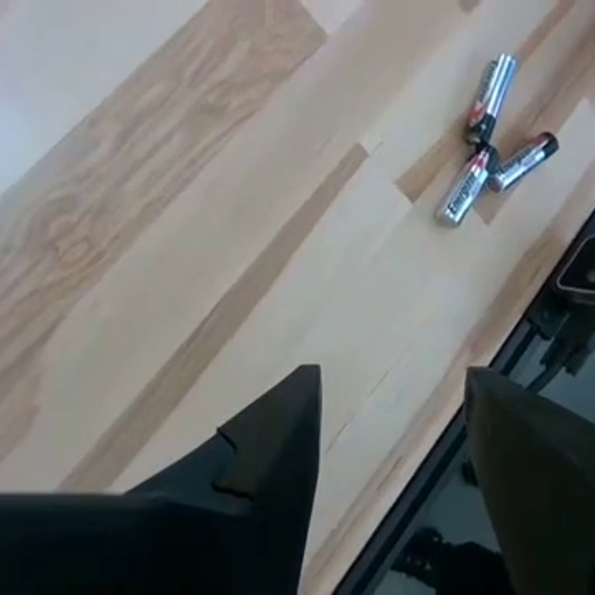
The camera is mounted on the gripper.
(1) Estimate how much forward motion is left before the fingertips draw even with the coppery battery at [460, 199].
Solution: Approximately 18.6 cm
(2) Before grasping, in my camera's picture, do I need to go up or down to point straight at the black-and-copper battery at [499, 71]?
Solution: Up
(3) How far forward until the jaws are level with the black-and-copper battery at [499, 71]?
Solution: Approximately 21.7 cm
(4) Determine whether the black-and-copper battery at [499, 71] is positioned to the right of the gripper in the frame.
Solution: Yes
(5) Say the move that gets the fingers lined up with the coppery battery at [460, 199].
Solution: 5.1 cm right, 1.1 cm up
